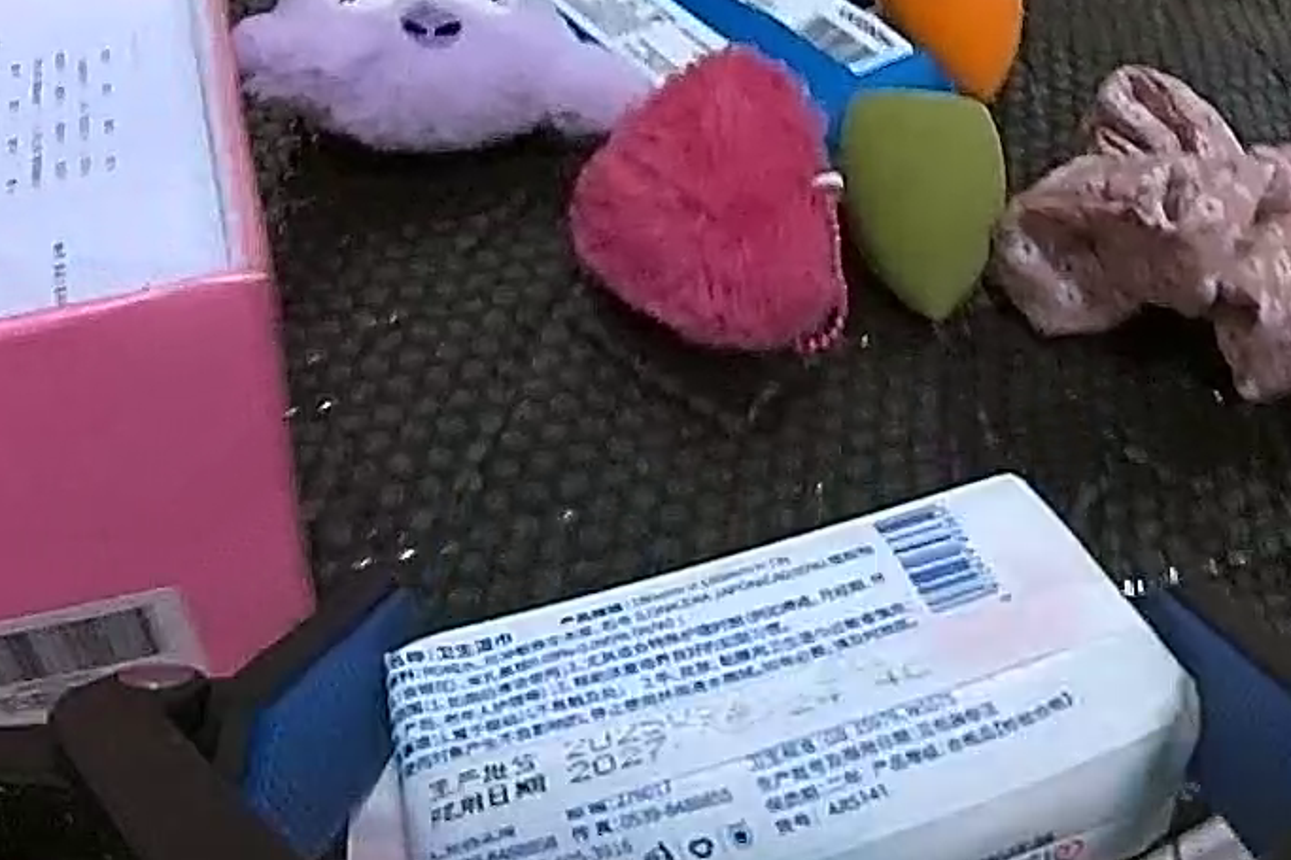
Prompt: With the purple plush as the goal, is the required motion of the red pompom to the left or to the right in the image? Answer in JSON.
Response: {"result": "left"}

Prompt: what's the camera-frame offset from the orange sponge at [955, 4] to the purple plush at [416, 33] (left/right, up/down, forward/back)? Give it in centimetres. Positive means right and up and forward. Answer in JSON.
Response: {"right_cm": -13.6, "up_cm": -1.7, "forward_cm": -5.7}

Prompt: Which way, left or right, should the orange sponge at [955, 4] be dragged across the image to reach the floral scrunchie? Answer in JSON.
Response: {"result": "right"}

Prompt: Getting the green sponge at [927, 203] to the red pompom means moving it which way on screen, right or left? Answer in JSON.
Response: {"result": "left"}

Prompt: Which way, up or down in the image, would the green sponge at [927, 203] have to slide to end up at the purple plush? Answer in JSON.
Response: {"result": "up"}

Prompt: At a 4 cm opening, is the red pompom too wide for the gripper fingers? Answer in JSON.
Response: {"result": true}

